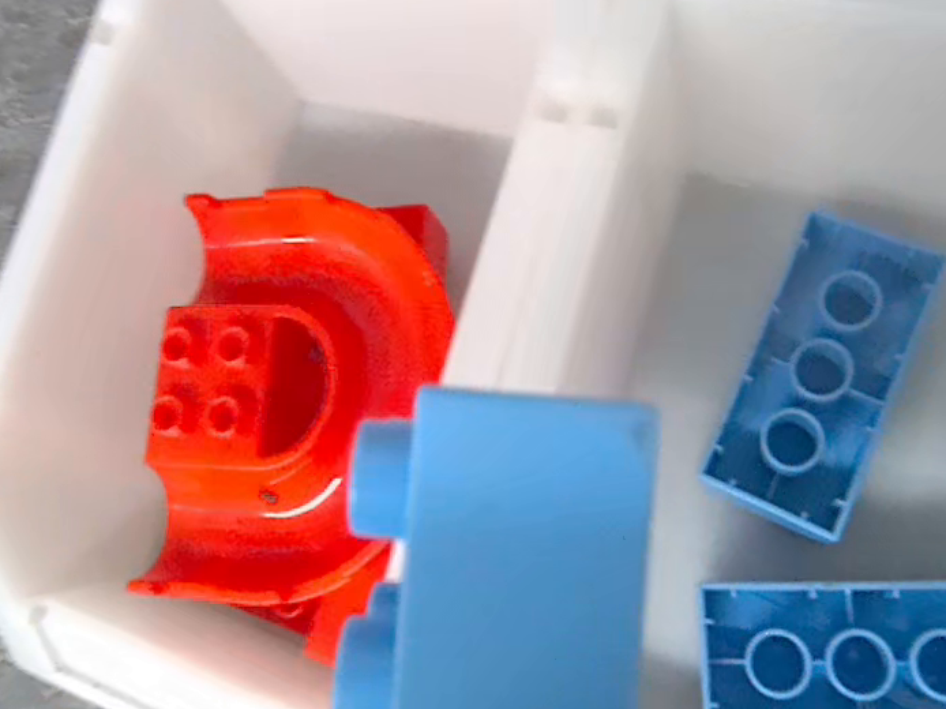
Q: If the photo were rotated 180 degrees, which side would the blue lego @ (832, 667) end up on, right or left?
A: left
Q: Cropping slivers off the image's upper edge, which object is lost sooner, the blue lego @ (832, 667) or the blue brick @ (859, 287)?
A: the blue brick
